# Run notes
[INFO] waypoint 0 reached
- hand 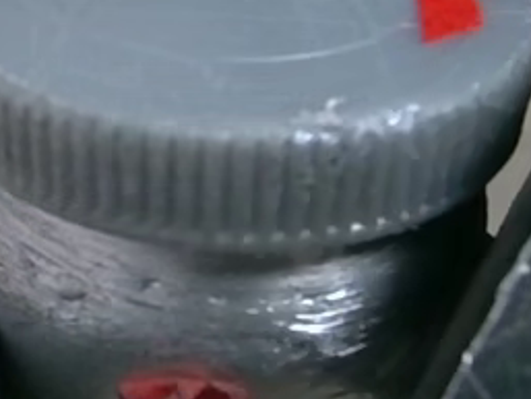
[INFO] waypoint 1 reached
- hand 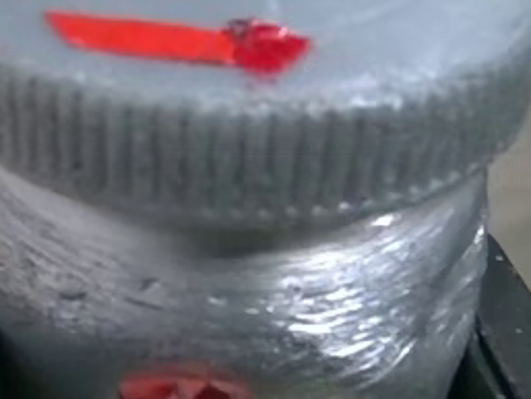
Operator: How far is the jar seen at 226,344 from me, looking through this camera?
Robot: 5.9 cm
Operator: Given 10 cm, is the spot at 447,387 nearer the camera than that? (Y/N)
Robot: Y
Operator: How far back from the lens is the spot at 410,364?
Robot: 6.5 cm
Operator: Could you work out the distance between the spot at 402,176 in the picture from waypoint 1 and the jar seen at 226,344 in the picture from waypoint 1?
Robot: 1.7 cm
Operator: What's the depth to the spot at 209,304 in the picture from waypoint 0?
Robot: 5.7 cm
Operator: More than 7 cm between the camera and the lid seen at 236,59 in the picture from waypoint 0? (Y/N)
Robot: N
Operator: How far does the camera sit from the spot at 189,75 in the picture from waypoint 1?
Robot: 5.4 cm
